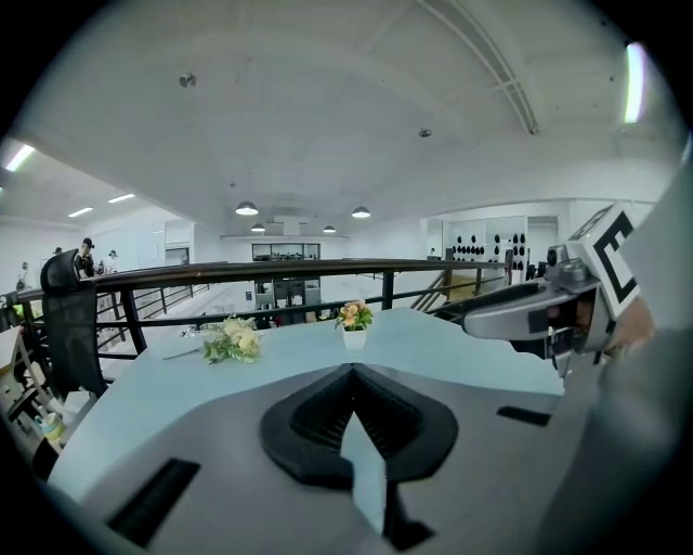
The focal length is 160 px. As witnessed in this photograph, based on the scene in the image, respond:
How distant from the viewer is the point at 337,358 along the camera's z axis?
1.392 ft

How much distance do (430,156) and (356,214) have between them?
2.377m

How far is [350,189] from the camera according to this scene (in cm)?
449.0

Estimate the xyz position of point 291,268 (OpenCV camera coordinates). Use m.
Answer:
(-0.253, -0.054, 0.690)

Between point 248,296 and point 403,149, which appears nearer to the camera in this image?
point 403,149

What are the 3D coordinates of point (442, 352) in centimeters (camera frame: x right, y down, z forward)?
(27.6, 21.6, 42.7)

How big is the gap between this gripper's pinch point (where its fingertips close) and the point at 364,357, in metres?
0.358

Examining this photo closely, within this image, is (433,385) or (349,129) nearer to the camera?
(433,385)

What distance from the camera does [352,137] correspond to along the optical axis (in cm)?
257.3

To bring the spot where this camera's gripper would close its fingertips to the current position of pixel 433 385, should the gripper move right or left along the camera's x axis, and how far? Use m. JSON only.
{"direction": "right", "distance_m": 0.032}

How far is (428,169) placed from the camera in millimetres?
3142

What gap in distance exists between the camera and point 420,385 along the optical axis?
0.067m

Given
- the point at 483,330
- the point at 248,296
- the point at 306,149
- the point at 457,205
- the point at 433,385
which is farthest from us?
the point at 248,296

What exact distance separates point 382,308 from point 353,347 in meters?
0.574

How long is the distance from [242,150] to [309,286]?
6001 millimetres

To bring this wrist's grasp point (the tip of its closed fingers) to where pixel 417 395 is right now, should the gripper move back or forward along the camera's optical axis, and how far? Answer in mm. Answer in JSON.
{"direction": "back", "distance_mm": 51}

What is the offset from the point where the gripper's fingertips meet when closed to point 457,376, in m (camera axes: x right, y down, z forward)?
(0.251, 0.178, 0.208)

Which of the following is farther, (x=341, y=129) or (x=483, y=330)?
(x=341, y=129)

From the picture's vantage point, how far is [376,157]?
3180 millimetres

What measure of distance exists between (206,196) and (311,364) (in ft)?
15.873

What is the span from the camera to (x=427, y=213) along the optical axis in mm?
3938

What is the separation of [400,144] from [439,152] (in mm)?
866

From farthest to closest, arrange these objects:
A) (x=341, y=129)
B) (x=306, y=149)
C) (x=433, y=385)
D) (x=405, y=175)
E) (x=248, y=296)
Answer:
(x=248, y=296), (x=405, y=175), (x=306, y=149), (x=341, y=129), (x=433, y=385)

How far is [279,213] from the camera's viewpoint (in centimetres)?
550.4

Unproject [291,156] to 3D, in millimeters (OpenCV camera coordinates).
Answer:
(-1262, -2709, 2959)

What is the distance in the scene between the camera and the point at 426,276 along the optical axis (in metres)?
3.325

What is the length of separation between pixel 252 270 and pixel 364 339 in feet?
1.701
